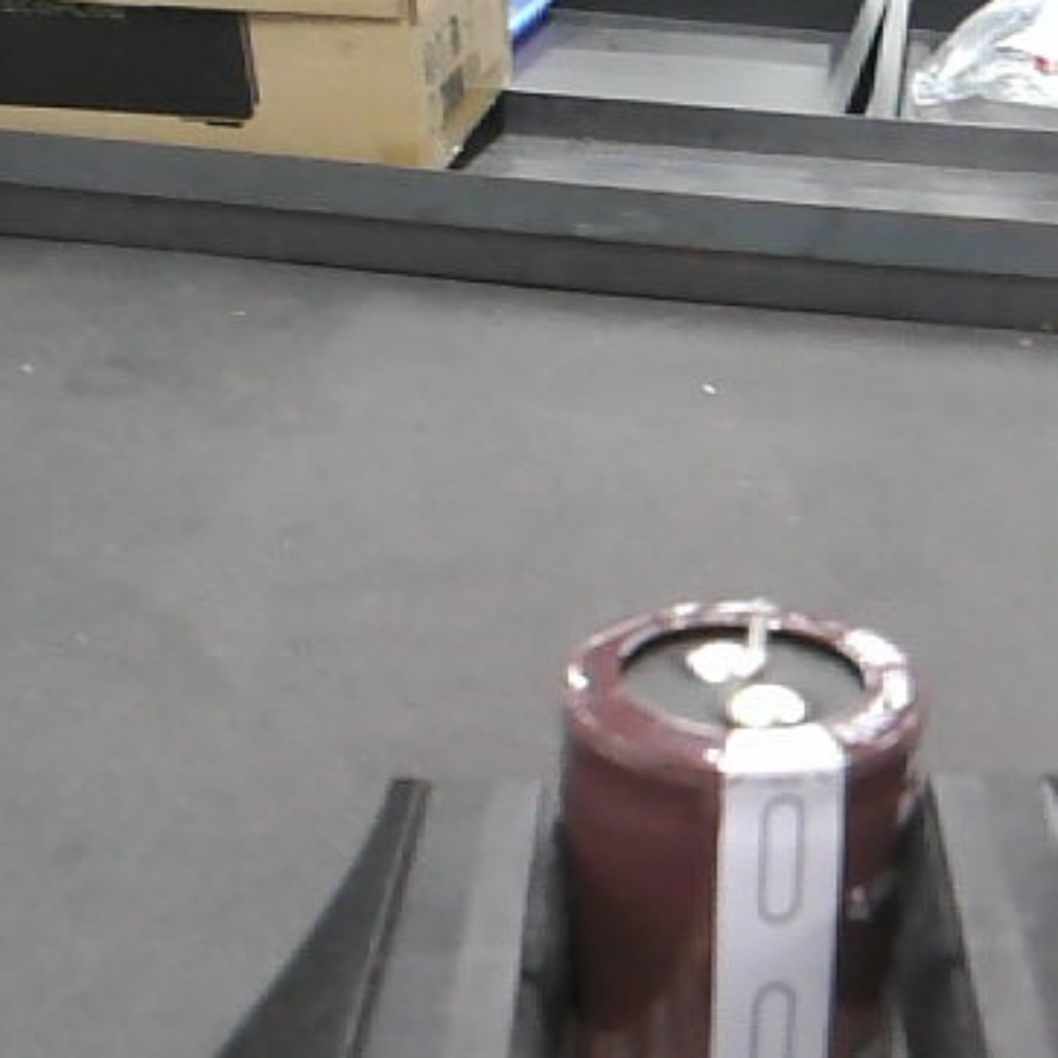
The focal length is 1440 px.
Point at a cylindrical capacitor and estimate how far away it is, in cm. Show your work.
Location: (738, 730)
Opposite edges: (573, 901), (893, 913)
Size in pixels = sqrt((893 - 573)**2 + (913 - 901)**2) = 320 px
Real size ~ 2.5 cm
Distance = focal length * real size / size in pixels = 1440 * 2.5 / 320 = 11.2 cm
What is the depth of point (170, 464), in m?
0.780
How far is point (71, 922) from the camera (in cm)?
52.8
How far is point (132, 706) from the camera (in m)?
0.623
